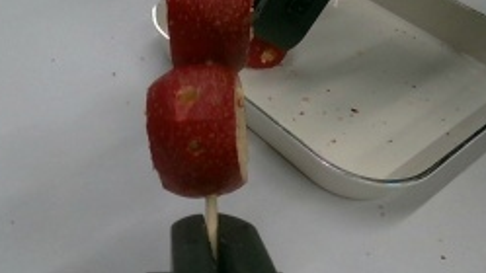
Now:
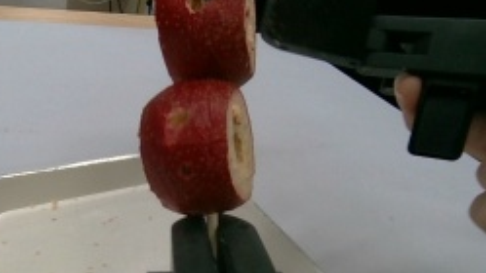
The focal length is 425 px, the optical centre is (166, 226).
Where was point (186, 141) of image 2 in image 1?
moved
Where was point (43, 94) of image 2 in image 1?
out of view
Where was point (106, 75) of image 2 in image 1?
out of view
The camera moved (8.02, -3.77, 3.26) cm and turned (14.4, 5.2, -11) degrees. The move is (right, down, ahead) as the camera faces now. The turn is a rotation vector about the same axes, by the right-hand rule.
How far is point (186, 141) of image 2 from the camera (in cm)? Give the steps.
Match in image 1: it moved, so can't triangulate
Depth by eye: about 8.7 cm
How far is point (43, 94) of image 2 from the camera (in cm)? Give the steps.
Match in image 1: out of view, so can't triangulate
Depth by eye: about 30.8 cm
